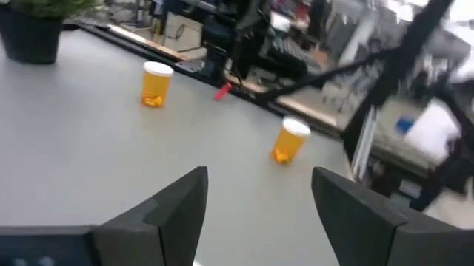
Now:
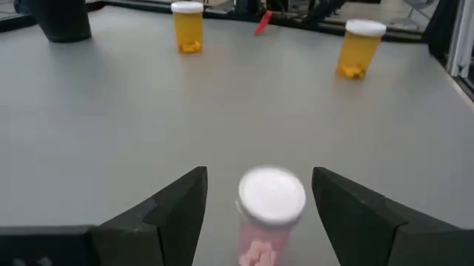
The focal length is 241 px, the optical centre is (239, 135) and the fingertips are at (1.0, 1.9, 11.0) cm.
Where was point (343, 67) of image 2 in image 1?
[276, 151]
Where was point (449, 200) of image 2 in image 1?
out of view
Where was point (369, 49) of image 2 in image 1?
[296, 145]
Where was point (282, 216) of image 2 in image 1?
out of view
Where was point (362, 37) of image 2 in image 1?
[292, 135]
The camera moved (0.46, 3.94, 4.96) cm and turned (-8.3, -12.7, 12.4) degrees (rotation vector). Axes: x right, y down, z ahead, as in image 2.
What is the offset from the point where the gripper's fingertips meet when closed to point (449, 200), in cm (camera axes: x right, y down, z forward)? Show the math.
Same point in image 1: out of view, so can't triangulate
Depth ≈ 17.1 cm
Right of the camera ≈ 15.2 cm
Down from the camera ≈ 4.7 cm
From the fingertips = (right, down, depth) − fingertips = (15.2, 4.7, 17.1) − (1.0, 1.9, 11.0) = (14.2, 2.8, 6.1) cm
Between the fingers? no
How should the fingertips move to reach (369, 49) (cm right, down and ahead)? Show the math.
Same point in image 1: (296, 145)
Lens distortion: small
Corrected for the turn = (296, 145) rotated by (8.3, 12.7, -12.4) degrees = (354, 90)
Shift in y = 90 − 49 = 41 px
Pixels from centre = 90 − 135 = -45 px
Depth = (focal length × move down − pixels from centre × move ahead) ÷ shift = (241 × 3.94 − (-45) × 4.96) ÷ 41 = (949.54 − (-223.2)) ÷ 41 = 1172.74 ÷ 41 = 28.6 cm
Right of the camera ≈ 15.8 cm
Down from the camera ≈ -10.3 cm
From the fingertips = (right, down, depth) − fingertips = (15.8, -10.3, 28.6) − (1.0, 1.9, 11.0) = (14.8, -12.2, 17.6) cm
Between the fingers? no
